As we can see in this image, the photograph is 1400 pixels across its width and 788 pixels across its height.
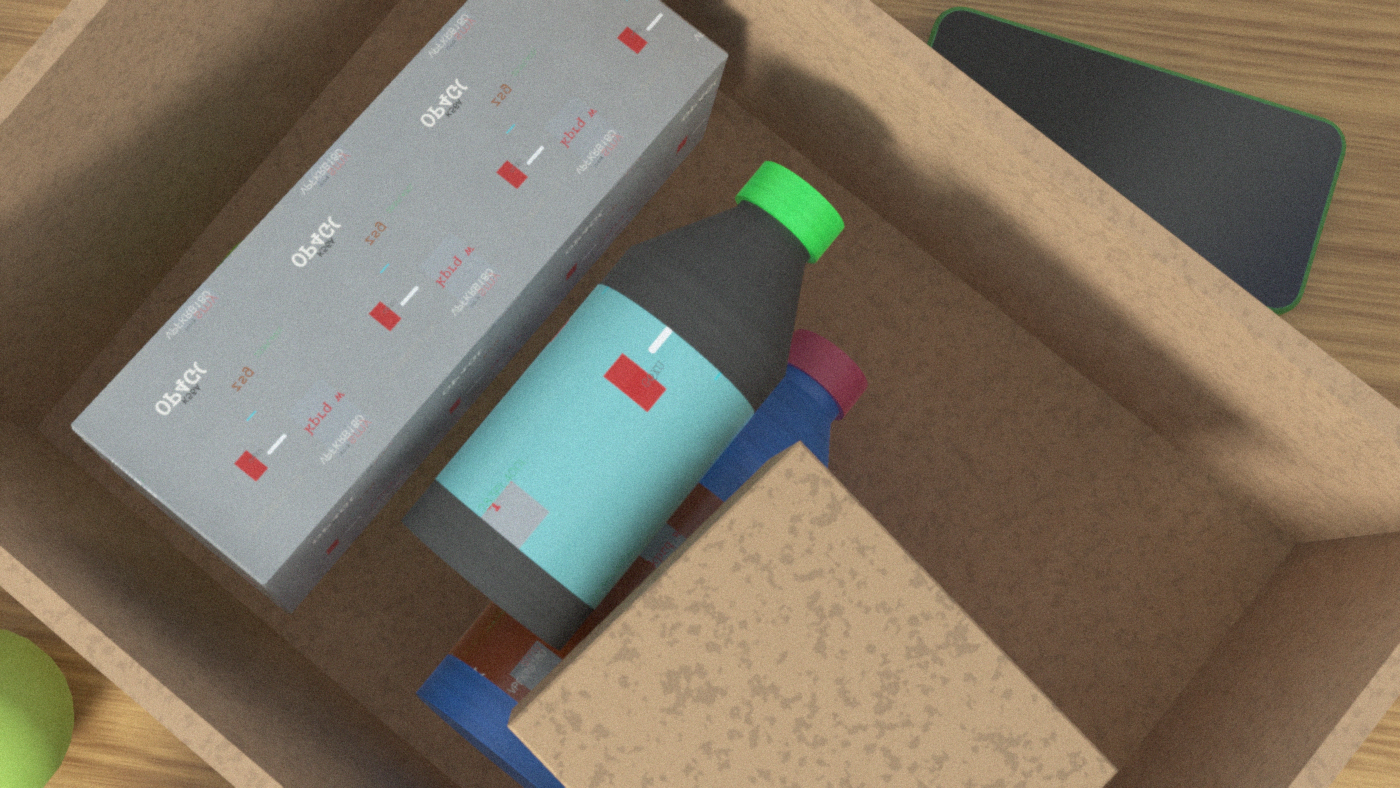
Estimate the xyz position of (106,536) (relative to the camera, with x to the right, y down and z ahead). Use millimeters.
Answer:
(-185, 44, 573)

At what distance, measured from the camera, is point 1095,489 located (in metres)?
0.634

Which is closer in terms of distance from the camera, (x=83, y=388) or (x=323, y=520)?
(x=323, y=520)

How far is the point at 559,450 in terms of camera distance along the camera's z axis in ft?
1.617

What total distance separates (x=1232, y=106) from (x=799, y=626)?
0.286 m

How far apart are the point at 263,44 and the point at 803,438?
0.214 metres

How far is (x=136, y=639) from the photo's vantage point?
488mm

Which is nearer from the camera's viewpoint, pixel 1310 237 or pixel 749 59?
pixel 749 59

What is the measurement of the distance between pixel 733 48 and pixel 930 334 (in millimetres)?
125

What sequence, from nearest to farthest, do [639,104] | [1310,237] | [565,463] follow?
[565,463]
[639,104]
[1310,237]

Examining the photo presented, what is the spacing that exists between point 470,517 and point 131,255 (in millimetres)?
193

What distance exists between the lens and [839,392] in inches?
22.96

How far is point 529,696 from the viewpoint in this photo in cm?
50.0

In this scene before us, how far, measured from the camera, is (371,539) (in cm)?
63.8

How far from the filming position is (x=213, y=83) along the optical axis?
57.7 cm

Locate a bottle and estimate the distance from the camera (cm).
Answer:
(627, 407), 49.5 cm

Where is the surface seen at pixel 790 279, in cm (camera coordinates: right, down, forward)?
(2.5, -3.2, 51.7)

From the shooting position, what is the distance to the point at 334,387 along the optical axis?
50.4 centimetres
